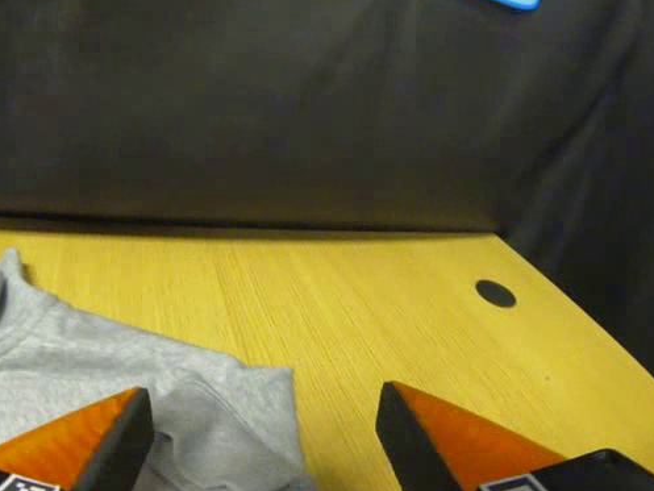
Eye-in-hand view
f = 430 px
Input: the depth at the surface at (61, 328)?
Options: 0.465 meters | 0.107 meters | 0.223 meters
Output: 0.223 meters
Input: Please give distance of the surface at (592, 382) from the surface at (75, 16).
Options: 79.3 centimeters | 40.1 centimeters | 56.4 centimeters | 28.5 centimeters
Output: 56.4 centimeters
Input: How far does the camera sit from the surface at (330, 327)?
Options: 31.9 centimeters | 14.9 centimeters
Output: 31.9 centimeters
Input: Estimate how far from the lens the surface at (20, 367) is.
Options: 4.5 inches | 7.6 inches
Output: 7.6 inches
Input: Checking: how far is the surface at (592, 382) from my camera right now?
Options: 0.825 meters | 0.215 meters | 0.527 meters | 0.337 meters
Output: 0.337 meters
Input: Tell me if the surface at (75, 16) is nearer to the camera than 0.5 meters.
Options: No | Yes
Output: Yes
